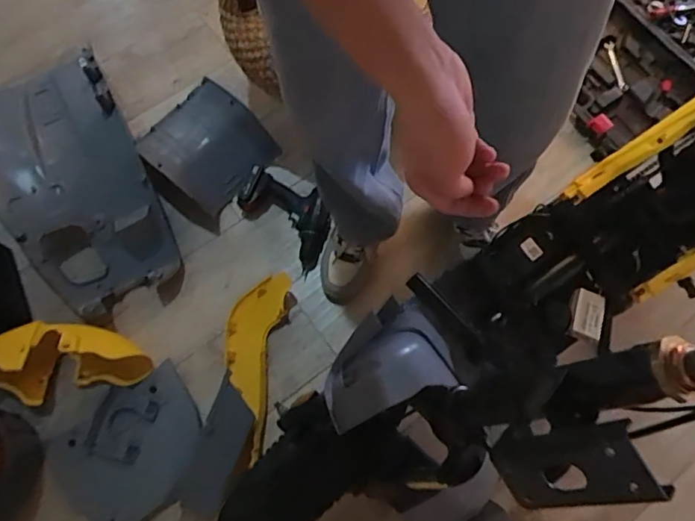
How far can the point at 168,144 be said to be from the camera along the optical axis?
1.20 metres

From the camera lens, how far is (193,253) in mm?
1183

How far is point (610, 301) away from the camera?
0.92 m

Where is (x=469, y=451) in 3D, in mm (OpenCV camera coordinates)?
(138, 218, 591)

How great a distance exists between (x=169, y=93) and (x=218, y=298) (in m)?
0.57

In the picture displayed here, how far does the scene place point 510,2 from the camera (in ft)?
1.94

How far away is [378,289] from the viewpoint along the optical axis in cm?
117.8

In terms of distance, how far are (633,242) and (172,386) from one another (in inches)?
36.72

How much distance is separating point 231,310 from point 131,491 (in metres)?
0.39

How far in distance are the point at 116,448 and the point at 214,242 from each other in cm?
46.4

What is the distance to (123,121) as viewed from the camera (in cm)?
127.5

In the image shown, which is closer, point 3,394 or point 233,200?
point 3,394

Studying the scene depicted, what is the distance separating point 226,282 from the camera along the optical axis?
1.18 meters

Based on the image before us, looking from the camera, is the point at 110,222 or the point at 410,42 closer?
the point at 410,42

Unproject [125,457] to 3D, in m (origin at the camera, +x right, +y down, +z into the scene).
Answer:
(-0.428, 0.381, 1.026)

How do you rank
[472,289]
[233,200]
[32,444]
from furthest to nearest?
[233,200]
[32,444]
[472,289]

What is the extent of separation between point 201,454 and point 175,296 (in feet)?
1.12

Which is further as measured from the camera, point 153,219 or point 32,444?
point 153,219

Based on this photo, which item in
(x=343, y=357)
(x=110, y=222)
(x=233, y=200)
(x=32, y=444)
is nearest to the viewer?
(x=343, y=357)

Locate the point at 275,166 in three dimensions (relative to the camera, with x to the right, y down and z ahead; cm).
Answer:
(-17.1, -22.4, 126.2)

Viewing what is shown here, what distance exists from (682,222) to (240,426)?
917mm

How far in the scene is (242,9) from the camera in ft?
3.31

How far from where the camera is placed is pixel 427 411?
0.56 m
